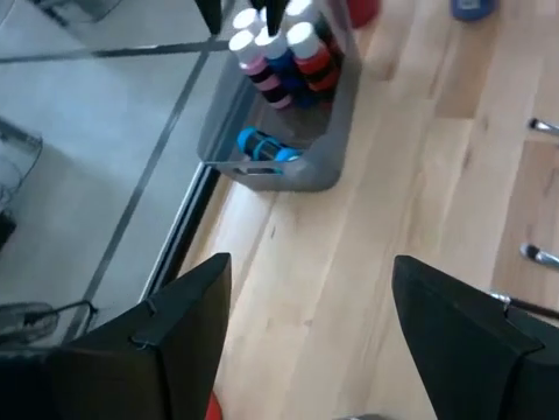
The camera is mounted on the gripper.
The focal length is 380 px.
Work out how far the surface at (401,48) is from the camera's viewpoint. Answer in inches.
17.1 inches.
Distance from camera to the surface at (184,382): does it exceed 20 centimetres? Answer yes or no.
No.
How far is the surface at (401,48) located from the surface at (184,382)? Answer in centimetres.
45.2 centimetres.
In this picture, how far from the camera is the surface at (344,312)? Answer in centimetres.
34.4 centimetres.
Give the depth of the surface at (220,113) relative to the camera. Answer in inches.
17.0 inches.
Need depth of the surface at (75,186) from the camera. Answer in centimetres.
220.0 centimetres.
